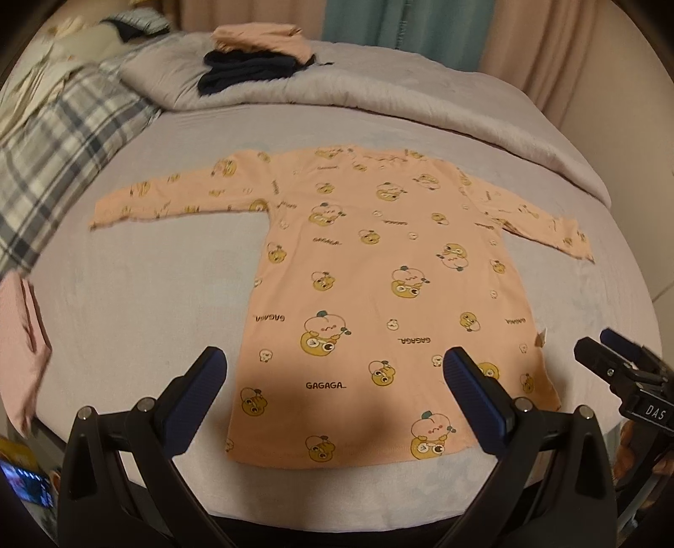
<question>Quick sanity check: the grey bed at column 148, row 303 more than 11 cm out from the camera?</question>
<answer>Yes</answer>
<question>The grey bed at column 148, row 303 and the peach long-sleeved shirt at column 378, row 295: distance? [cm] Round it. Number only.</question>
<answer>26</answer>
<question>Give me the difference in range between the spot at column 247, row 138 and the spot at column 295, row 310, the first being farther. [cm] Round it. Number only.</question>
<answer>18</answer>
